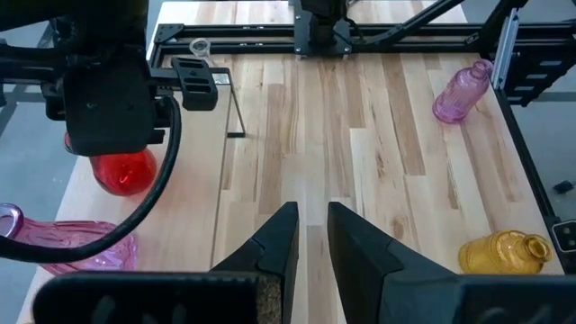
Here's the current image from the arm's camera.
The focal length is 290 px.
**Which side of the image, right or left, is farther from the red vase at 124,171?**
right

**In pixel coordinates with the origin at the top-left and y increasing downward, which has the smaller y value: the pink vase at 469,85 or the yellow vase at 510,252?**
the pink vase

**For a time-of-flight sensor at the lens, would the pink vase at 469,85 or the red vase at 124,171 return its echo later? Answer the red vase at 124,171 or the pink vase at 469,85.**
the pink vase

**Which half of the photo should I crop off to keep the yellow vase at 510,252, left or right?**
left

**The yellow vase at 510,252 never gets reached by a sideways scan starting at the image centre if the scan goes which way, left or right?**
left

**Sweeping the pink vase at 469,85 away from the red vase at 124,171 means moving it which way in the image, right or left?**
right

